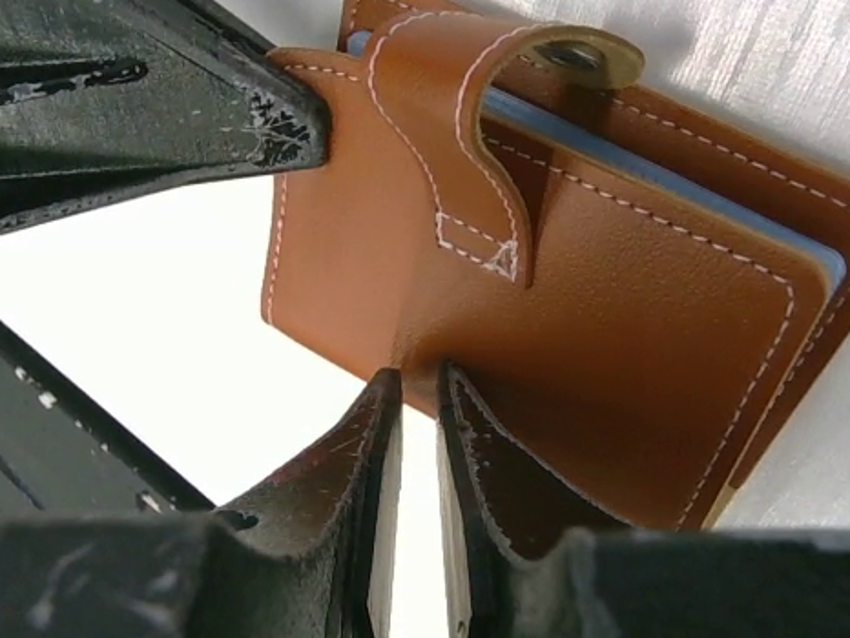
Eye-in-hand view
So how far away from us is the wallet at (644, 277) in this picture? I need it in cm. approximately 10.8 cm
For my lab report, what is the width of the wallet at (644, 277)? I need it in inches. approximately 2.5 in
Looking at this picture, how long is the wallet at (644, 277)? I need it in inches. approximately 3.8 in
